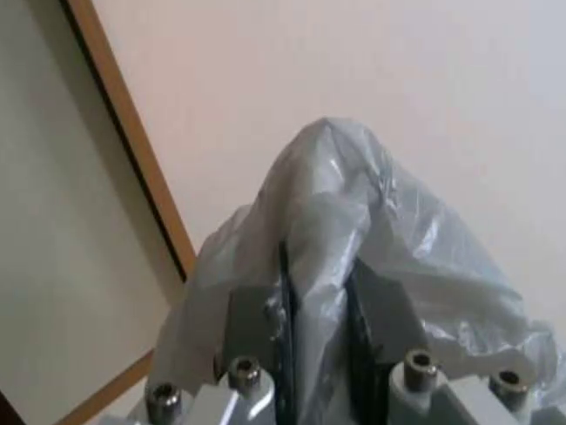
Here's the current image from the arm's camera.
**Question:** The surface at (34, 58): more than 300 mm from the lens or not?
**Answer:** nope

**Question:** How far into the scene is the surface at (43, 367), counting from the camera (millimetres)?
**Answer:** 251 mm

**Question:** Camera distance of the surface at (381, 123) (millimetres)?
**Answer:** 510 mm

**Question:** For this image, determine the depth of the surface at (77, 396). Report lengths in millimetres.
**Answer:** 266 mm

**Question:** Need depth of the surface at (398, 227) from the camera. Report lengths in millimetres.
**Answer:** 144 mm

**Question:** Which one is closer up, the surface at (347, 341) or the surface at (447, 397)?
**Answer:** the surface at (447, 397)

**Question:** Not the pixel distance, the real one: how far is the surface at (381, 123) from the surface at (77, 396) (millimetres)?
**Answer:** 387 mm

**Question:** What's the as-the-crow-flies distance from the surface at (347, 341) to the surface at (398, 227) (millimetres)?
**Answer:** 41 mm

